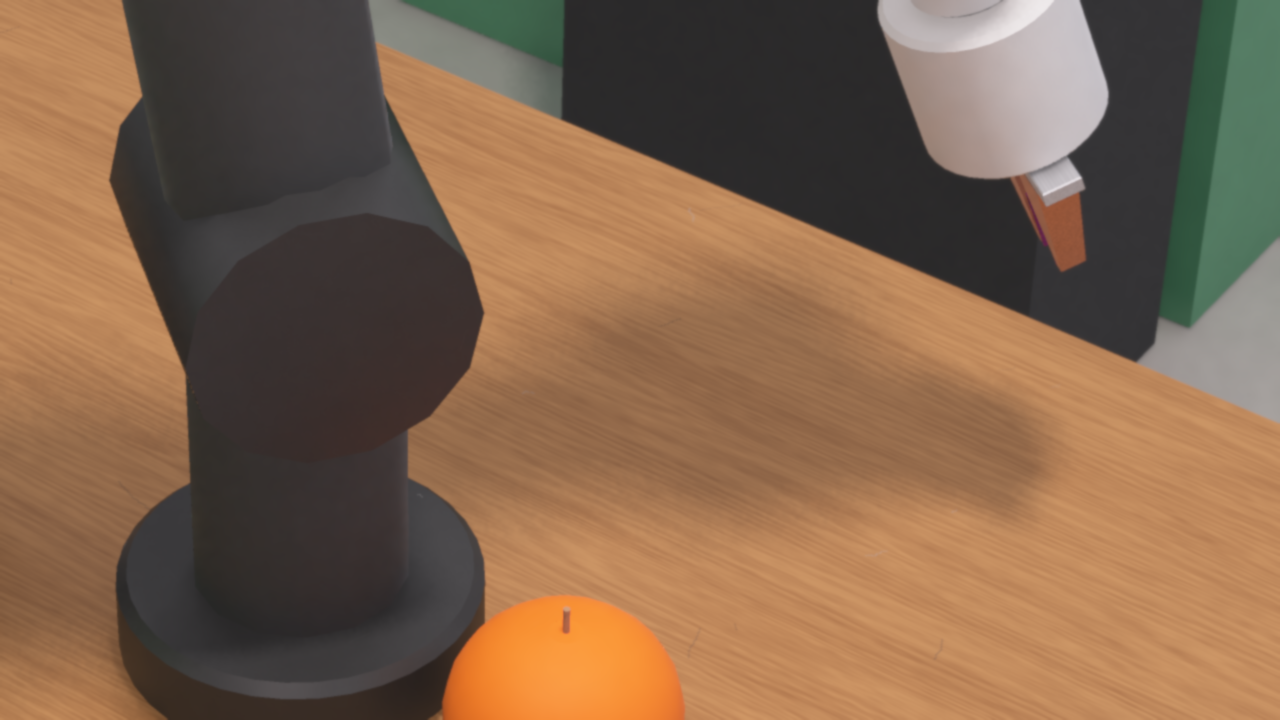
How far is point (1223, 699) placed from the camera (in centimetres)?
148.5

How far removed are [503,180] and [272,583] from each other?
0.340 metres

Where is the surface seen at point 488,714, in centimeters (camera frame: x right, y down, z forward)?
(-5.1, 11.9, 137.8)

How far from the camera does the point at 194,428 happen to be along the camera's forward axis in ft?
4.633

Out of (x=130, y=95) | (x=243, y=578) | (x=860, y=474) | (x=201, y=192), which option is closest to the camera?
(x=201, y=192)

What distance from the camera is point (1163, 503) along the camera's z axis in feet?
5.156

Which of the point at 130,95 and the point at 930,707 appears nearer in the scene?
the point at 930,707

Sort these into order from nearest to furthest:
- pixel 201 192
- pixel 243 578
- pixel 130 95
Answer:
pixel 201 192 < pixel 243 578 < pixel 130 95

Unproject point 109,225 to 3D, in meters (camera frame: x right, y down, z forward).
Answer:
(-0.219, -0.055, 1.690)

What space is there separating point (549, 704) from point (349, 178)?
7.46 inches

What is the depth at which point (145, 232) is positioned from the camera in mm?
1372

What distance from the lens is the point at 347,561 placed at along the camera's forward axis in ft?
4.685

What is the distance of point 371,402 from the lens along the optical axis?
1.366 m

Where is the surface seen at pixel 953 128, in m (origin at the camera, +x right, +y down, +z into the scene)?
(0.109, -0.081, 1.429)

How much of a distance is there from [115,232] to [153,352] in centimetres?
8.3

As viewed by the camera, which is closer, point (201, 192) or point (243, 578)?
point (201, 192)

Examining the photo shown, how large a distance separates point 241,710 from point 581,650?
131 mm

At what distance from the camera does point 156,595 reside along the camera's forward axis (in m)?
1.458

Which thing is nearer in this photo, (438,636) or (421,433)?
(438,636)

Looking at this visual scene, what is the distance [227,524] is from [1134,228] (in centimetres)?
171.5

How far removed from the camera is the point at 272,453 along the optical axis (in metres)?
1.365

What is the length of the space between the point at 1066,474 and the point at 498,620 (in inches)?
11.16

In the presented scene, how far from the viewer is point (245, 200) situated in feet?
4.347
